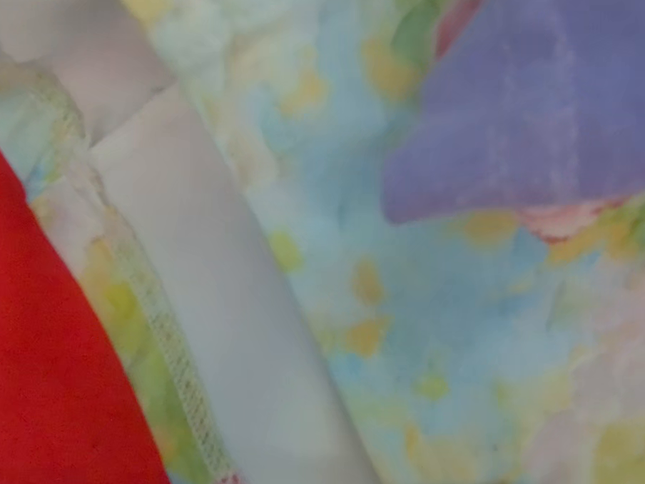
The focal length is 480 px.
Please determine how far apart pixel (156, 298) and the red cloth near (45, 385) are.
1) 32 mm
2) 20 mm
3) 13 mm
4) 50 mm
1) 32 mm
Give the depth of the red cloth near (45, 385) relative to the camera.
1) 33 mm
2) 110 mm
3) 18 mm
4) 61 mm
2) 110 mm
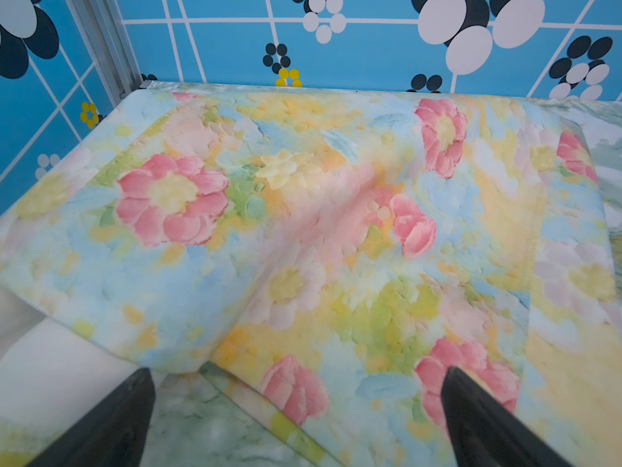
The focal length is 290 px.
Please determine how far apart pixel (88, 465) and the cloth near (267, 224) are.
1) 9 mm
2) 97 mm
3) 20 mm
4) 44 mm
2) 97 mm
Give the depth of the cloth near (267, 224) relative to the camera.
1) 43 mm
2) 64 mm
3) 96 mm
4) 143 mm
4) 143 mm
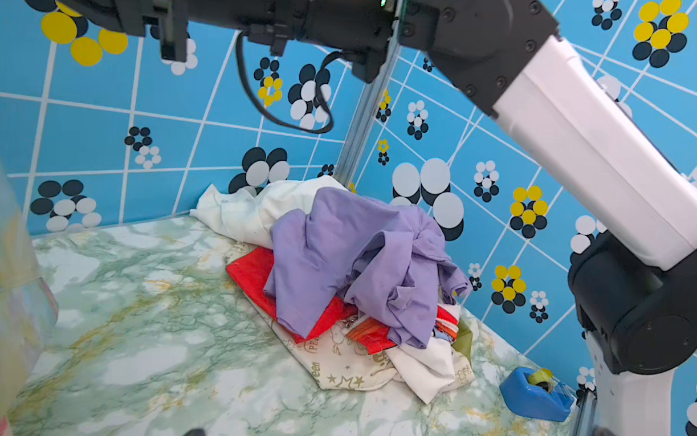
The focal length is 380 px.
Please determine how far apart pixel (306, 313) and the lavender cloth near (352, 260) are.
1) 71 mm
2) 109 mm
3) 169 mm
2) 109 mm
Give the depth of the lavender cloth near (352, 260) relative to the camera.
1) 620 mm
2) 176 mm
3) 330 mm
1) 620 mm
